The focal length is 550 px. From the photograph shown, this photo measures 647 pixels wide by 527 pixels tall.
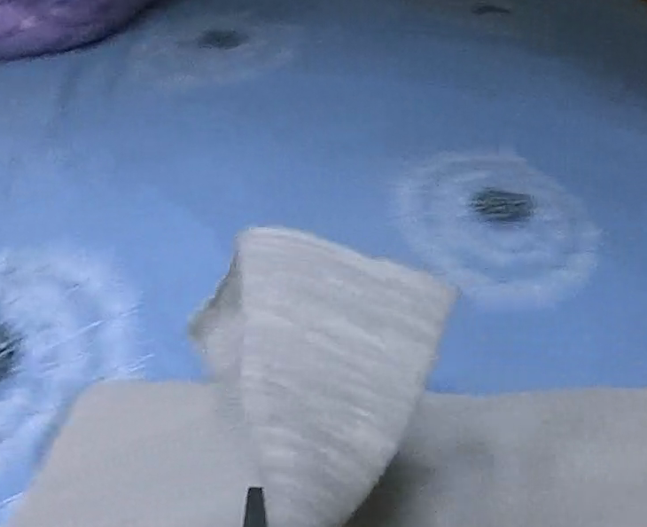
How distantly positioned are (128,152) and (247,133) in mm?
83

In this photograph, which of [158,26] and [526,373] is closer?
[526,373]

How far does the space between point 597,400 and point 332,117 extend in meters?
0.26

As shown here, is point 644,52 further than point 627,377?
Yes

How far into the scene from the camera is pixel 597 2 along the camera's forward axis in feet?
2.39

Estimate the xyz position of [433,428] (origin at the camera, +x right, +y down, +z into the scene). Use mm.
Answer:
(44, 63, 204)

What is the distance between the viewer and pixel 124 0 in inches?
20.11

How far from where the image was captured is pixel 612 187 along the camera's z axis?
34.4 centimetres

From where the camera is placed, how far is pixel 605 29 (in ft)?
2.04

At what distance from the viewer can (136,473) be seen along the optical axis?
18.2 centimetres

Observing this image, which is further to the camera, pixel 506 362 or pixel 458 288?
pixel 458 288

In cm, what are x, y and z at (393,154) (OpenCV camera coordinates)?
(4.6, -7.3, 35.3)

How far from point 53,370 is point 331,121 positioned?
252 millimetres

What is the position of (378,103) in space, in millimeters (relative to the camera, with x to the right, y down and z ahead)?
(42, -123, 402)

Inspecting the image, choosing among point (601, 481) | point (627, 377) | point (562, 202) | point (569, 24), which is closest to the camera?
point (601, 481)

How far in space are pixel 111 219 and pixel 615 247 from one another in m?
0.30

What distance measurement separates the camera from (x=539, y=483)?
0.18m

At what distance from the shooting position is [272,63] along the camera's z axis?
17.76 inches

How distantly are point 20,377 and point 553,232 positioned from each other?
29.9 centimetres

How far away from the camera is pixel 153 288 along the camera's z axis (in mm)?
263

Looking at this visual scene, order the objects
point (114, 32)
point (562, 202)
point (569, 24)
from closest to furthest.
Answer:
point (562, 202)
point (114, 32)
point (569, 24)

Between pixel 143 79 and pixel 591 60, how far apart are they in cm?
45.9

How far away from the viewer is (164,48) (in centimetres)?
48.8
